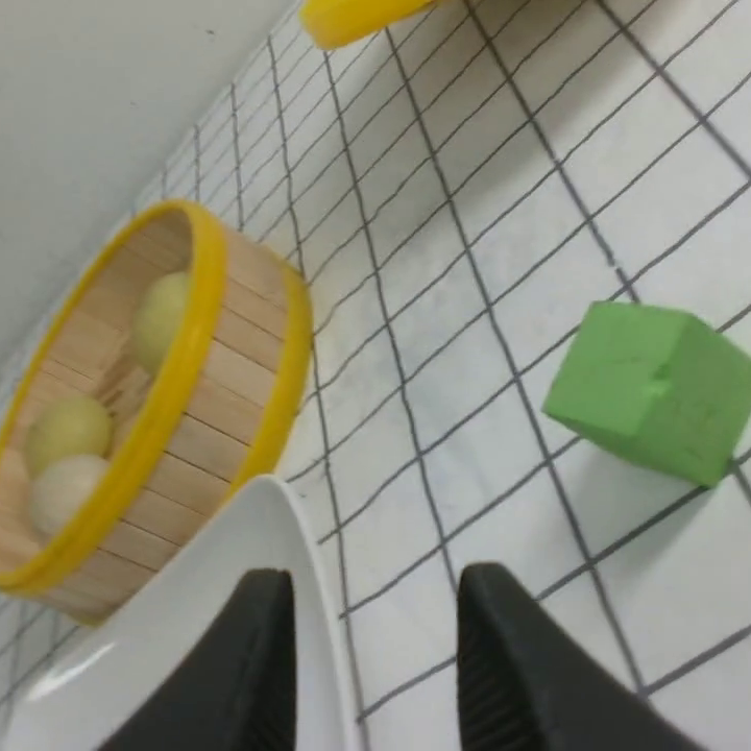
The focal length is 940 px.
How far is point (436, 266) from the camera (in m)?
0.40
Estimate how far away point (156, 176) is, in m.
0.85
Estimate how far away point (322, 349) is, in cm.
45.1
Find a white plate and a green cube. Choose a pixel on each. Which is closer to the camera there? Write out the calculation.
White plate: at (75, 705), depth ≈ 45.2 cm
Green cube: at (654, 389), depth ≈ 23.1 cm
Comparison: 23.1 < 45.2
Closer: green cube
